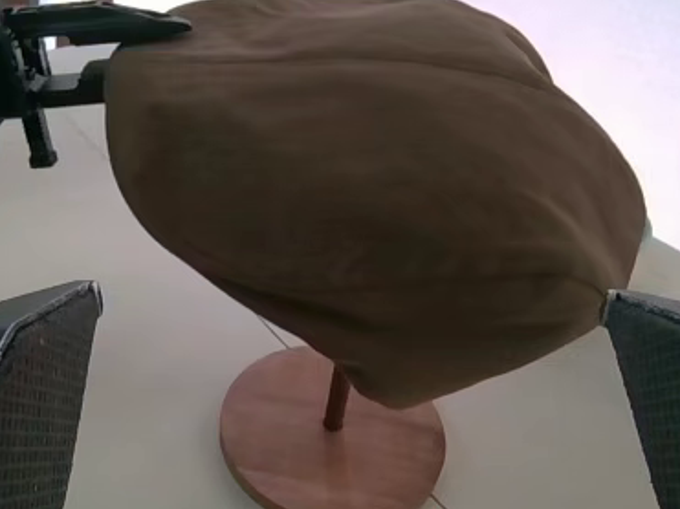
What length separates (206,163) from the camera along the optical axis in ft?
0.912

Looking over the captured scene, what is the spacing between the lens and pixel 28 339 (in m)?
0.073

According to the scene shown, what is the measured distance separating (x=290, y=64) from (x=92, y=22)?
9.7 centimetres

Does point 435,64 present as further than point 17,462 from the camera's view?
Yes

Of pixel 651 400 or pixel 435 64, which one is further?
pixel 435 64

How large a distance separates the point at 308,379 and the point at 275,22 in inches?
9.83

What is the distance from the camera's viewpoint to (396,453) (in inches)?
17.73

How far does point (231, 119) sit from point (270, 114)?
1.5cm

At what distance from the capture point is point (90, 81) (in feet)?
1.077

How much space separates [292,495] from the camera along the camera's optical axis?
41.3cm

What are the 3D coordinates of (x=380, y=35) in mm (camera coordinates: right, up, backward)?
(16, 90, -304)

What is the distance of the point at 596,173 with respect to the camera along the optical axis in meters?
0.306

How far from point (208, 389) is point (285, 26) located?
10.13 inches

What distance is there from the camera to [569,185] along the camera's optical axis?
29.3 cm

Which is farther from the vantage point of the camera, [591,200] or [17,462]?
[591,200]

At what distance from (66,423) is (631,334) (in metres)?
0.073

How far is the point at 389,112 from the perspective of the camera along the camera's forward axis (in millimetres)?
279

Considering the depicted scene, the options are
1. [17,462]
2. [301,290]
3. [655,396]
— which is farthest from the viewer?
[301,290]

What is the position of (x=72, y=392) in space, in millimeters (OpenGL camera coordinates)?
(-34, -18, -88)

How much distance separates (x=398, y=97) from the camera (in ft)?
0.924

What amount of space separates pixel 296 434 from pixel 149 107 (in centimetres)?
24.5

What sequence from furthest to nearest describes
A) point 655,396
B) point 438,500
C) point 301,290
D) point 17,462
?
point 438,500 > point 301,290 > point 655,396 > point 17,462

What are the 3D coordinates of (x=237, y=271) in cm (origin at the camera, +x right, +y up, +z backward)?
(-4.0, -0.7, -28.2)
